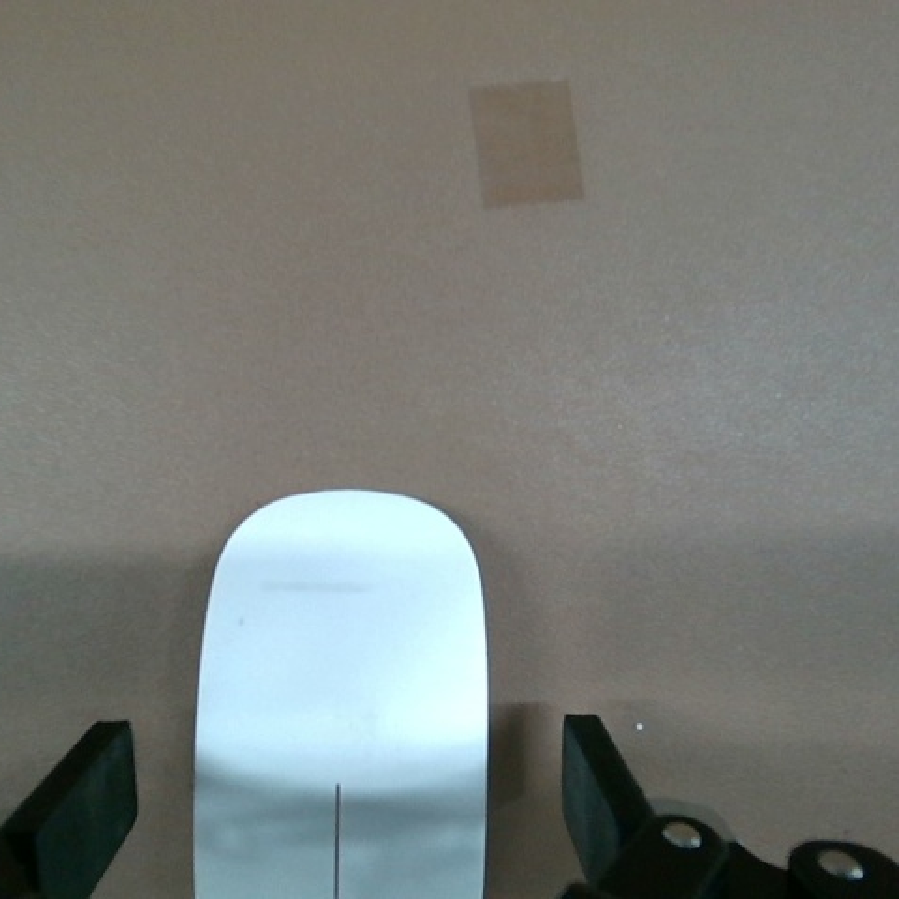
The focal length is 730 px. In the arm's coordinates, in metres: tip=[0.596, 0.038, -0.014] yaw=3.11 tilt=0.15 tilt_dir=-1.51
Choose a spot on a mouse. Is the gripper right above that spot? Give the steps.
Mouse: at (343, 693)
Spot straight below the gripper: (351, 732)
Gap right in the picture ≈ 0.001 m
Gap up in the picture ≈ 0.014 m
Picture right, in the arm's axes = (cos(yaw), sin(yaw)) = (cos(3.11), sin(3.11)) = (-1.000, 0.032)
Picture up, in the arm's axes = (-sin(yaw), cos(yaw)) = (-0.032, -1.000)
Move = gap right * picture right + gap up * picture up = 0.001 * (-1.000, 0.032) + 0.014 * (-0.032, -1.000) = (-0.001, -0.014) m
Goal = tip + move = (0.596, 0.038) + (-0.001, -0.014) = (0.595, 0.024) m
Distance to move = sqrt((-0.001)^2 + (-0.014)^2) = 0.014 m
Lined up (within 0.02 m)? 0.014 < 0.02, so yes
